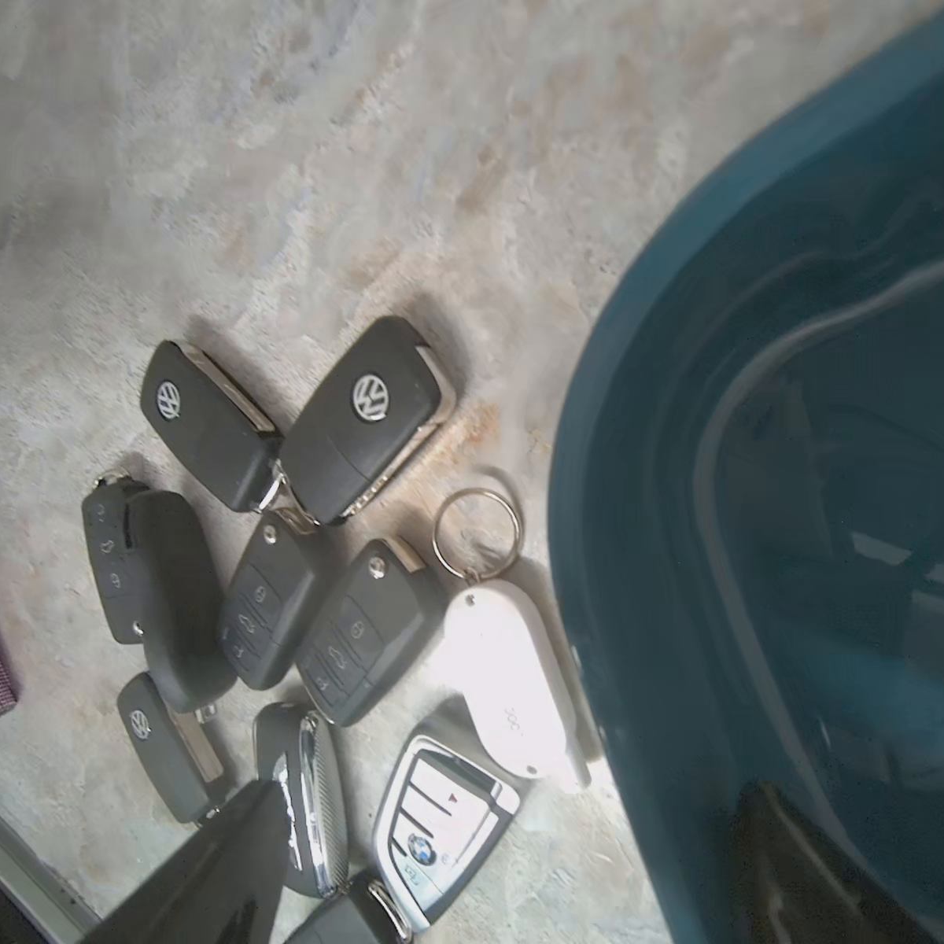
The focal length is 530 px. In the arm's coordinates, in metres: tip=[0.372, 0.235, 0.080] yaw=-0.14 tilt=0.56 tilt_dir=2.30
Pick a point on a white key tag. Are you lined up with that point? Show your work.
White key tag: pixel (514, 686)
Spot straight below the gripper: (609, 654)
Offset right in the image: about -0.025 m
Offset up in the image: about -0.010 m
Image right, in the arm's axes = (cos(yaw), sin(yaw)) = (cos(-0.14), sin(-0.14)) = (0.990, -0.140)
Image up, in the arm's axes = (-sin(yaw), cos(yaw)) = (0.140, 0.990)
Move = offset right * image right + offset up * image up = -0.025 * (0.990, -0.140) + (-0.010) * (0.140, 0.990) = (-0.026, -0.006) m
New position = tip + move = (0.372, 0.235) + (-0.026, -0.006) = (0.346, 0.229) m
Length of the move = sqrt((-0.026)^2 + (-0.006)^2) = 0.027 m
Lined up (within 0.02 m)? 0.027 >= 0.02, so no
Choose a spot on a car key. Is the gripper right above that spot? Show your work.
Car key: pixel (382, 611)
Spot straight below the gripper: (609, 654)
Offset right in the image: about -0.068 m
Offset up in the image: about 0.007 m
Image right, in the arm's axes = (cos(yaw), sin(yaw)) = (cos(-0.14), sin(-0.14)) = (0.990, -0.140)
Image up, in the arm's axes = (-sin(yaw), cos(yaw)) = (0.140, 0.990)
Move = offset right * image right + offset up * image up = -0.068 * (0.990, -0.140) + 0.007 * (0.140, 0.990) = (-0.066, 0.016) m
New position = tip + move = (0.372, 0.235) + (-0.066, 0.016) = (0.306, 0.251) m
Length of the move = sqrt((-0.066)^2 + 0.016^2) = 0.068 m
Lined up (within 0.02 m)? 0.068 >= 0.02, so no
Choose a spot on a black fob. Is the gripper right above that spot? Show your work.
Black fob: pixel (382, 398)
Spot straight below the gripper: (609, 654)
Offset right in the image: about -0.062 m
Offset up in the image: about 0.068 m
Image right, in the arm's axes = (cos(yaw), sin(yaw)) = (cos(-0.14), sin(-0.14)) = (0.990, -0.140)
Image up, in the arm's axes = (-sin(yaw), cos(yaw)) = (0.140, 0.990)
Move = offset right * image right + offset up * image up = -0.062 * (0.990, -0.140) + 0.068 * (0.140, 0.990) = (-0.052, 0.076) m
New position = tip + move = (0.372, 0.235) + (-0.052, 0.076) = (0.320, 0.311) m
Length of the move = sqrt((-0.052)^2 + 0.076^2) = 0.092 m
Lined up (within 0.02 m)? 0.092 >= 0.02, so no
